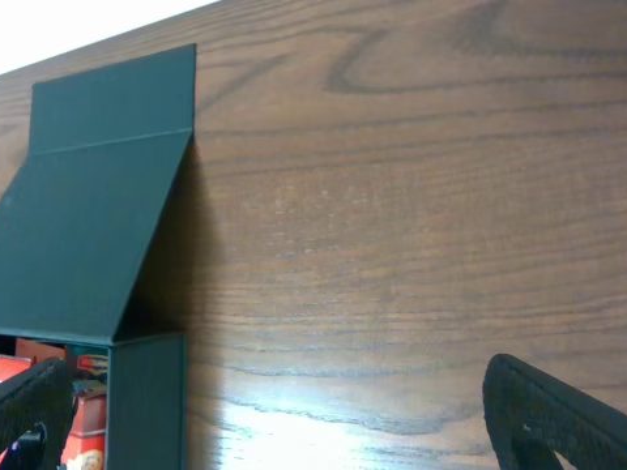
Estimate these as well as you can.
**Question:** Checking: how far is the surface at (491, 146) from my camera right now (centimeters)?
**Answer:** ~27.5 cm

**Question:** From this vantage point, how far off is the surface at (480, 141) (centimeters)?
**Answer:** ~27.7 cm

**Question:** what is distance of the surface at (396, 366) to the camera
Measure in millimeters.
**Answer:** ~280 mm

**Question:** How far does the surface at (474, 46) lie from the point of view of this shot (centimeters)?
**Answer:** ~28.4 cm

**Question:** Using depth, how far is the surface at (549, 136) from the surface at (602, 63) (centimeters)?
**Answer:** ~4.9 cm

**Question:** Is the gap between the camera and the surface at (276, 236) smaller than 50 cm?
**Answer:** yes

